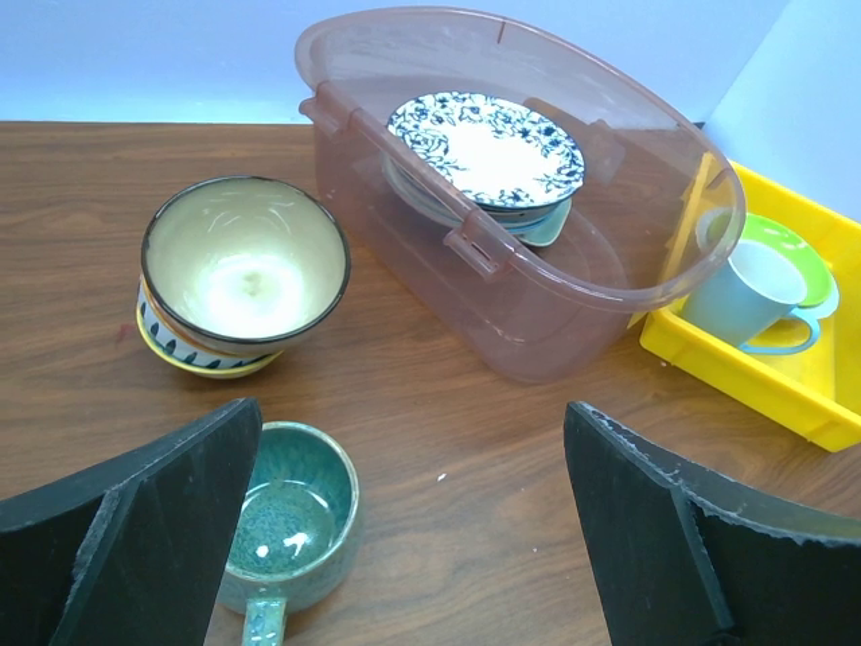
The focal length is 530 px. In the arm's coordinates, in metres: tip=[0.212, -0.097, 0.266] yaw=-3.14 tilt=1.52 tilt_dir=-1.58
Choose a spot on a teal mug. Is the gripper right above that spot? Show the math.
Teal mug: pixel (297, 537)
Where the gripper would land: (344, 603)
Error right in the image ≈ -0.036 m
Error up in the image ≈ 0.037 m
Image right, in the arm's axes = (cos(yaw), sin(yaw)) = (cos(-3.14), sin(-3.14)) = (-1.000, -0.002)
Image up, in the arm's axes = (-sin(yaw), cos(yaw)) = (0.002, -1.000)
Move = error right × image right + error up × image up = -0.036 × (-1.000, -0.002) + 0.037 × (0.002, -1.000) = (0.036, -0.037) m
Goal = tip + move = (0.212, -0.097) + (0.036, -0.037) = (0.248, -0.134) m
Distance to move = √(0.036² + (-0.037)²) = 0.052 m
Lined up (within 0.02 m)? 0.052 ≥ 0.02, so no
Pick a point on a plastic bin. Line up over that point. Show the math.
Plastic bin: pixel (542, 310)
Where the gripper would land: (344, 603)
Error right in the image ≈ 0.114 m
Error up in the image ≈ 0.173 m
Image right, in the arm's axes = (cos(yaw), sin(yaw)) = (cos(-3.14), sin(-3.14)) = (-1.000, -0.002)
Image up, in the arm's axes = (-sin(yaw), cos(yaw)) = (0.002, -1.000)
Move = error right × image right + error up × image up = 0.114 × (-1.000, -0.002) + 0.173 × (0.002, -1.000) = (-0.114, -0.173) m
Goal = tip + move = (0.212, -0.097) + (-0.114, -0.173) = (0.098, -0.270) m
Distance to move = √((-0.114)² + (-0.173)²) = 0.207 m
Lined up to begin with (within 0.02 m)? 0.207 ≥ 0.02, so no
